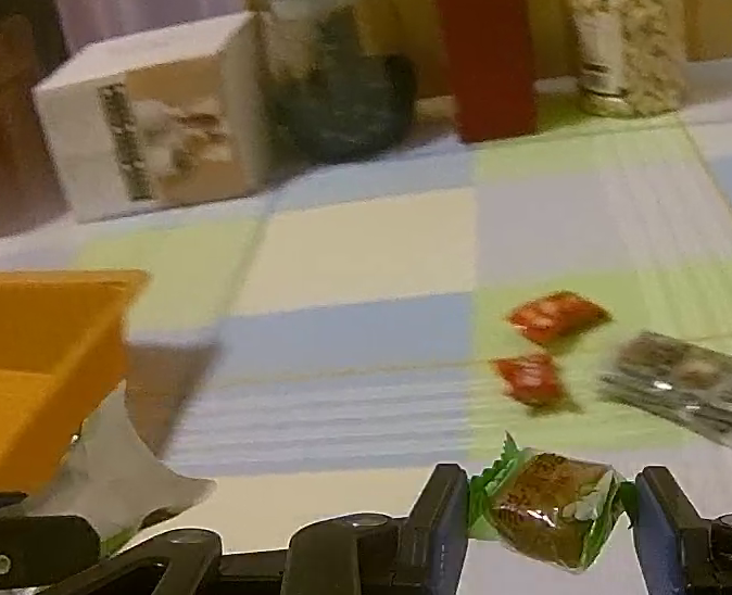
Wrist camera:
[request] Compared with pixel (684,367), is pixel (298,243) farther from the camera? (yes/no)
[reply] yes
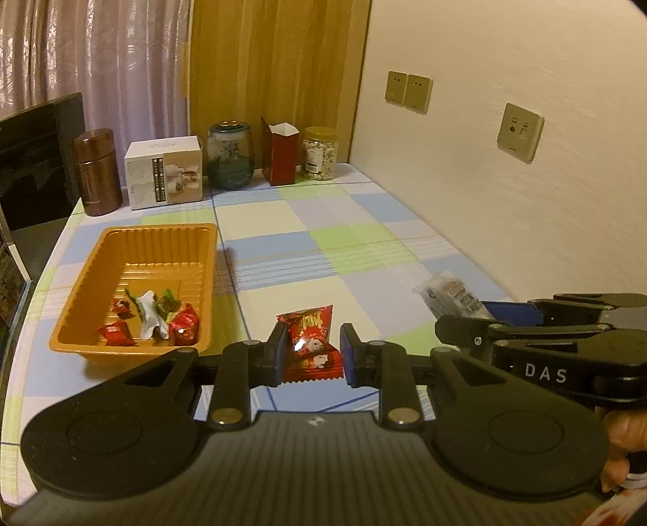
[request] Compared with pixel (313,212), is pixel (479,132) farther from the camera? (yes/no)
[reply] no
